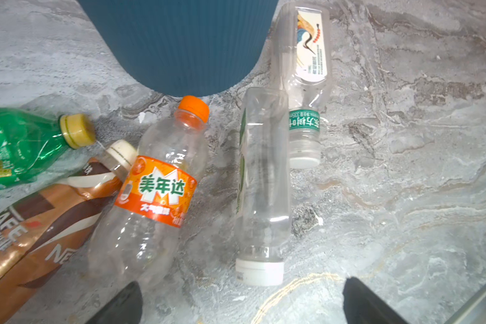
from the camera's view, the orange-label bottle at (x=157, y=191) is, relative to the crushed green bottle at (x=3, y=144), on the right.
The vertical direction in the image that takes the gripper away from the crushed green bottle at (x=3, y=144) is down.
